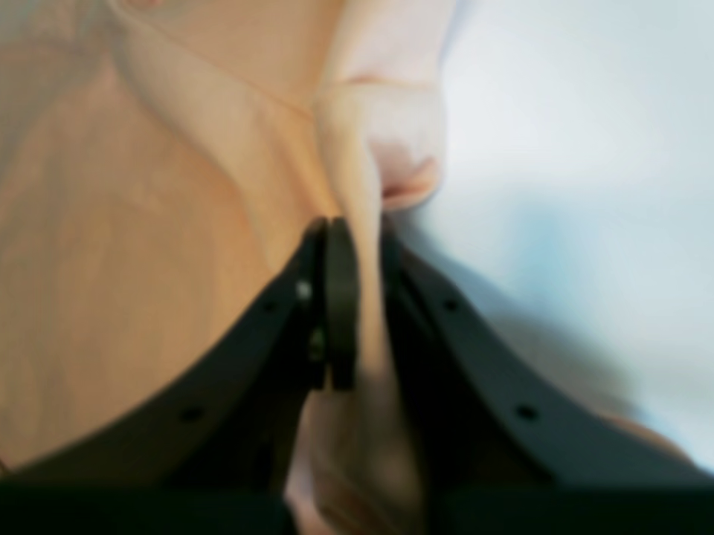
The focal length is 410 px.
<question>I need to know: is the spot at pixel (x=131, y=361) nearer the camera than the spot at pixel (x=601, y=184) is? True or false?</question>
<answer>false</answer>
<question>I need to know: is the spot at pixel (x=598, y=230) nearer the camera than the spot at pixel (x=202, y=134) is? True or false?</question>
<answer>true</answer>
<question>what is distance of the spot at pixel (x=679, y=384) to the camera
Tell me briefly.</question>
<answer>The z-distance from the camera to the spot at pixel (x=679, y=384) is 0.108 meters.</answer>
